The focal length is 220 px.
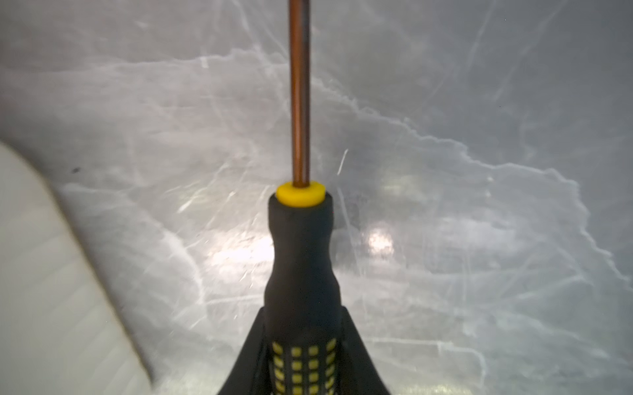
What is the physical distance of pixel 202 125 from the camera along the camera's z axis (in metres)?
0.102

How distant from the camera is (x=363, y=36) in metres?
0.084

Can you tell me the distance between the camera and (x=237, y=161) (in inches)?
4.19

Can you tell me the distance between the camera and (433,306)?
0.127 m

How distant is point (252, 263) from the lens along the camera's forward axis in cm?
12.8

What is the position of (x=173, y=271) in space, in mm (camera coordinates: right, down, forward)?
(-83, 45, 136)

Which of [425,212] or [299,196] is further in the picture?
[425,212]

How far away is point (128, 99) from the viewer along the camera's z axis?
0.101m

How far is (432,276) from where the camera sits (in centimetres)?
12.0

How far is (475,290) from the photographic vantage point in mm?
121

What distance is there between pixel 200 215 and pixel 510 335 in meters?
0.189

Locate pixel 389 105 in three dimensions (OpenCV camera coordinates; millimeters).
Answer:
(33, -34, 92)

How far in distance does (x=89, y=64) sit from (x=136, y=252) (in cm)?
9.4

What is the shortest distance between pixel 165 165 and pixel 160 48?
1.89 inches

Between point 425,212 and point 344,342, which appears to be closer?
point 344,342

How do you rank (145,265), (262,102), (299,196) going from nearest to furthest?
(299,196), (262,102), (145,265)

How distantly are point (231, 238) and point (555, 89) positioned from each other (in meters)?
0.155

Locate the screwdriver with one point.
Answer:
[300, 255]
